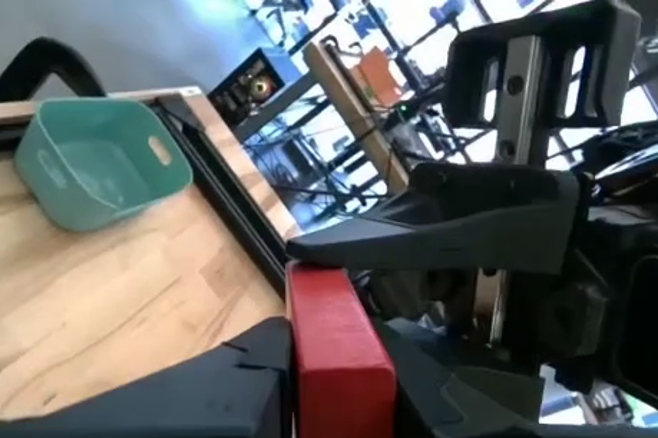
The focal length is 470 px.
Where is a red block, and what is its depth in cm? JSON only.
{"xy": [346, 408], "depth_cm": 7.0}
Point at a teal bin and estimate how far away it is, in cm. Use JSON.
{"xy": [103, 165], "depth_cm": 46.8}
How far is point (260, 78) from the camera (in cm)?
245.8
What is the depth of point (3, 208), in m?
0.360
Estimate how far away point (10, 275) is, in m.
0.339
